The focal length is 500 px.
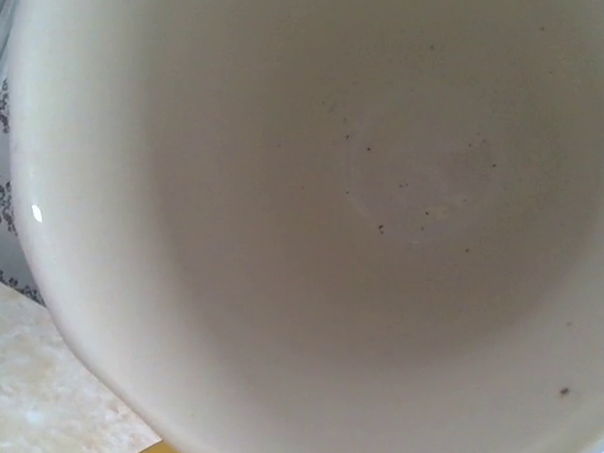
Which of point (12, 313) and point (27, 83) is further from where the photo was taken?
point (12, 313)

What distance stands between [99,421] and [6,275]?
13.93 inches

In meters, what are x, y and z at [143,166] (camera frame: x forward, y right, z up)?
(0.080, -0.025, 0.010)

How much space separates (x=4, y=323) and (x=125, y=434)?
216 millimetres

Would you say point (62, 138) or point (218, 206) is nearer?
point (62, 138)

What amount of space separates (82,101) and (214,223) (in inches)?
1.18

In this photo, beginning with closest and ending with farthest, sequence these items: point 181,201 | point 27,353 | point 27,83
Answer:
point 27,83 → point 181,201 → point 27,353

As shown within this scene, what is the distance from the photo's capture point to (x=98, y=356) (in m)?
0.060

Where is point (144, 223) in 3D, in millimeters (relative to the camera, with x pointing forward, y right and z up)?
(78, -25, 0)

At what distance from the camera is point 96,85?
7.2 cm

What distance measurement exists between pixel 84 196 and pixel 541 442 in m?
0.064

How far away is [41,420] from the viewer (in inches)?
19.44

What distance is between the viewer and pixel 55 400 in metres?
0.530

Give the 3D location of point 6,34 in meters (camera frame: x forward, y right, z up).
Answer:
(0.702, -0.410, 0.266)

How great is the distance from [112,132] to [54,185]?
0.014m

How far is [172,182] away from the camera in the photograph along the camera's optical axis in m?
0.085

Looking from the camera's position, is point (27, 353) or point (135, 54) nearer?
point (135, 54)

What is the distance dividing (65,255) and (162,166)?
2.6 centimetres

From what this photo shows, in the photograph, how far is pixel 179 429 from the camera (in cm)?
5.9

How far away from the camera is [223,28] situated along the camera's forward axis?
88 mm

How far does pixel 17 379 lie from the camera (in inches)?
20.75

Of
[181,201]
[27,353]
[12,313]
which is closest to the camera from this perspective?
[181,201]

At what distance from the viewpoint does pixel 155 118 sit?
8.3cm
